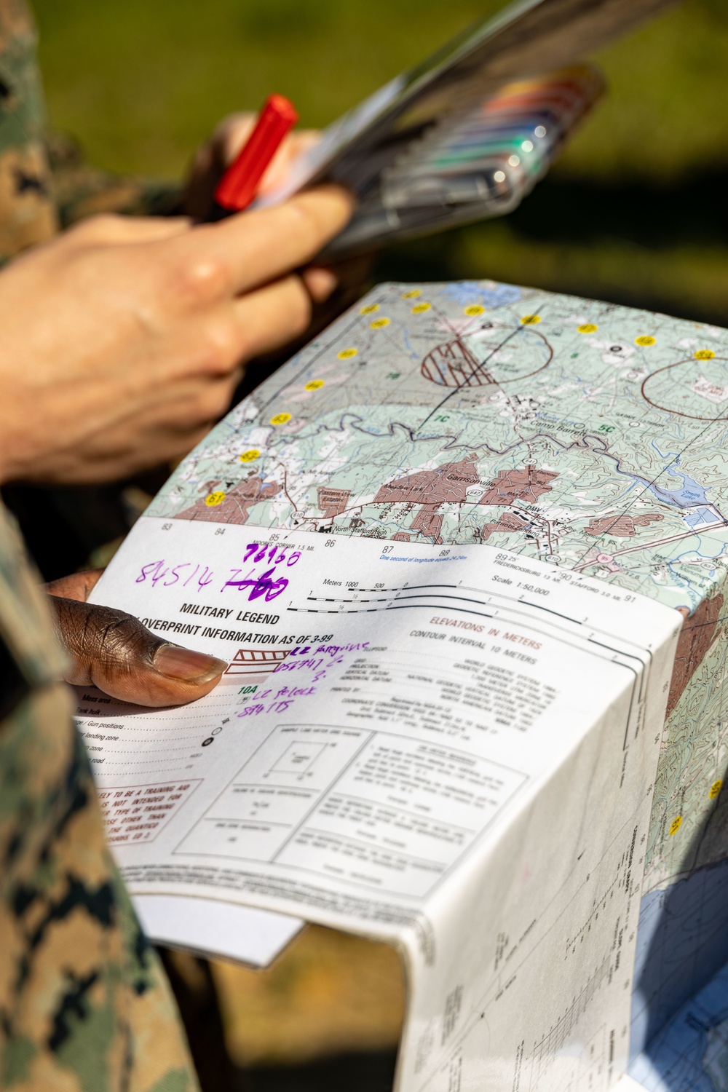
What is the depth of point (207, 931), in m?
0.791
